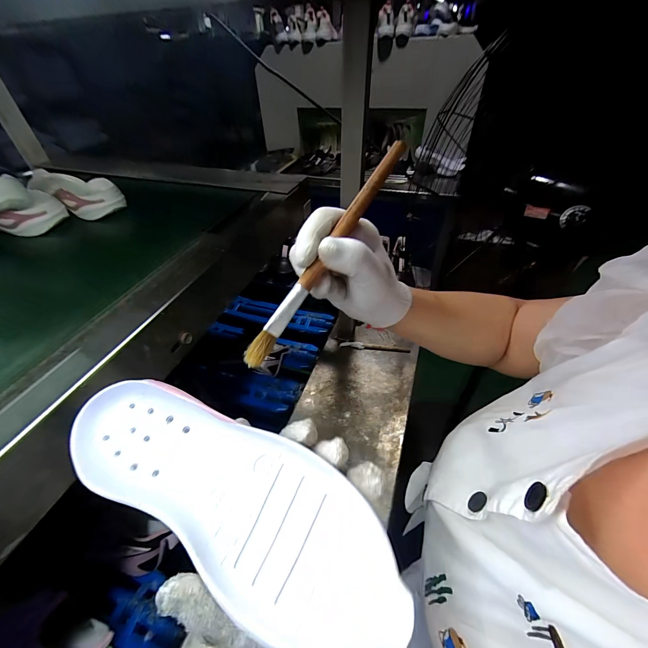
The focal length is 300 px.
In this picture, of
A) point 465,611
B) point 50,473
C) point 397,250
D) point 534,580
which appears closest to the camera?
point 534,580

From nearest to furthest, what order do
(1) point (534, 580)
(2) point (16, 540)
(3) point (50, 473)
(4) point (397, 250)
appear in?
1. (1) point (534, 580)
2. (2) point (16, 540)
3. (3) point (50, 473)
4. (4) point (397, 250)

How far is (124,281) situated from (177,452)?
495mm

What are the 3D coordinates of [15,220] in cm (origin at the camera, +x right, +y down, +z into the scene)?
(-47.7, -15.9, 47.0)

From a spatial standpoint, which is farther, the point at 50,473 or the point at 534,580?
the point at 50,473

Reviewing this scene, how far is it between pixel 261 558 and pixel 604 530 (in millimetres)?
186

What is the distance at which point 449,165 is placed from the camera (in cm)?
170.8

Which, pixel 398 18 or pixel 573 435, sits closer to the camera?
pixel 573 435

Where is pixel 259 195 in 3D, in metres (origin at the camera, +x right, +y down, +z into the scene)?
(-0.125, -0.248, 0.595)

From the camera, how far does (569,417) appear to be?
8.40 inches

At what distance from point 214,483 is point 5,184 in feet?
1.725

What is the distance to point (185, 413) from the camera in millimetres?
232

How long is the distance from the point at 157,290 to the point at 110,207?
28.3cm

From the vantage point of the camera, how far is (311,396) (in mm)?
693

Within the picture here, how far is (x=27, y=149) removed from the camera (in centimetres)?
84.8

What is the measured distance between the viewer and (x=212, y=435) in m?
0.217

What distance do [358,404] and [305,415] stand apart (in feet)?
0.394

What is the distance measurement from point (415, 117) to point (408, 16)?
47.5cm

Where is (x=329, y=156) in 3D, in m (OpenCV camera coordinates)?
(0.035, -1.152, 2.128)

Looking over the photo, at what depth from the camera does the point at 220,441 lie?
0.214m

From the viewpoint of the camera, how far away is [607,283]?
23.0 centimetres

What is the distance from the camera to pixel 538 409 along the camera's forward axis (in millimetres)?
248
